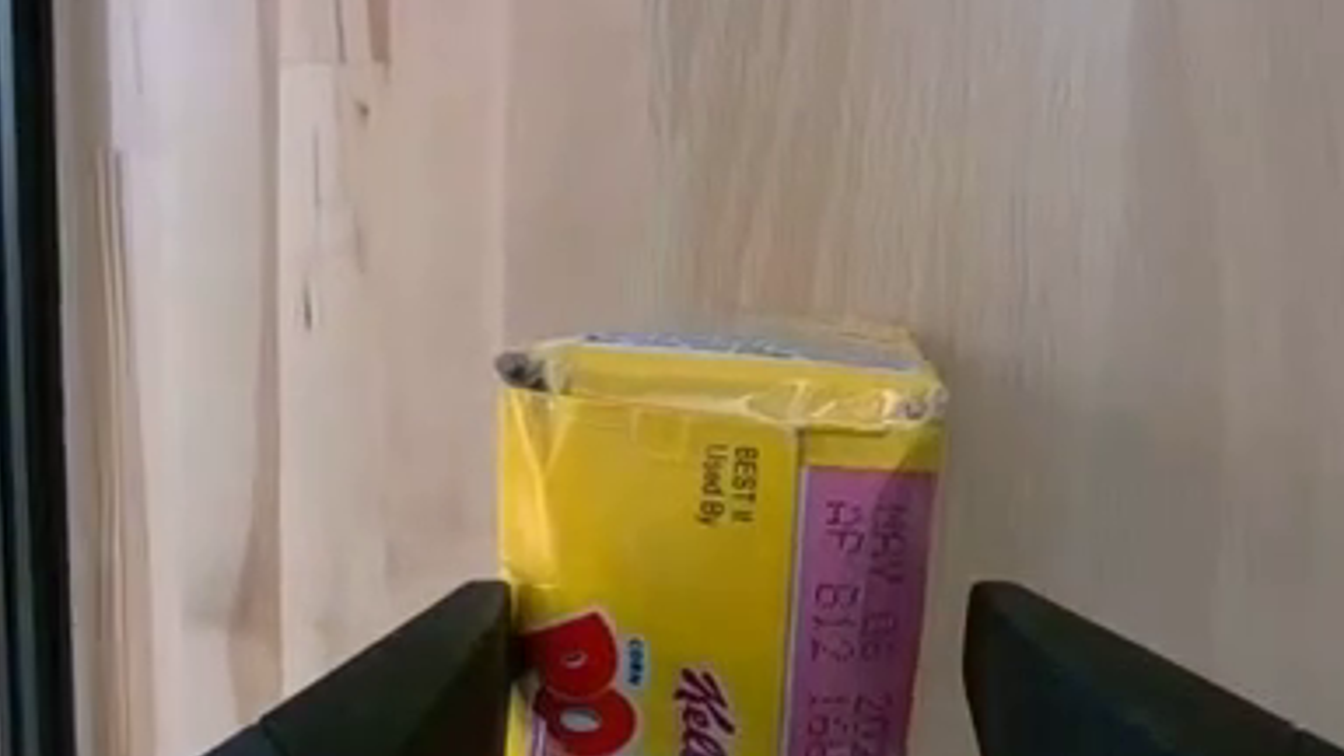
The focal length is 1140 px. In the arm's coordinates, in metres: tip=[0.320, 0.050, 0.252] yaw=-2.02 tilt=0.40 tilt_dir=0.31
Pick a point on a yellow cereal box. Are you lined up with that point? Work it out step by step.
Yellow cereal box: pixel (680, 747)
Where the gripper would land: (756, 637)
Offset right in the image ~ -0.006 m
Offset up in the image ~ -0.010 m
Image right, in the arm's axes = (cos(yaw), sin(yaw)) = (cos(-2.02), sin(-2.02)) = (-0.434, -0.901)
Image up, in the arm's axes = (-sin(yaw), cos(yaw)) = (0.901, -0.434)
Move = offset right * image right + offset up * image up = -0.006 * (-0.434, -0.901) + (-0.010) * (0.901, -0.434) = (-0.006, 0.010) m
Goal = tip + move = (0.320, 0.050) + (-0.006, 0.010) = (0.314, 0.060) m
Distance to move = sqrt((-0.006)**2 + 0.010**2) = 0.012 m
Lined up (within 0.02 m)? 0.012 < 0.02, so yes
